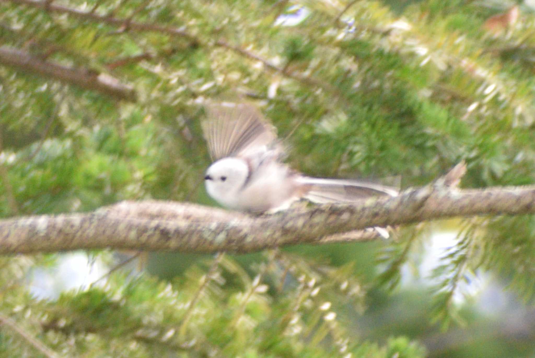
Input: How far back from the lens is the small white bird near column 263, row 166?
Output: Seen from the camera, the small white bird near column 263, row 166 lies at a depth of 67.2 centimeters.
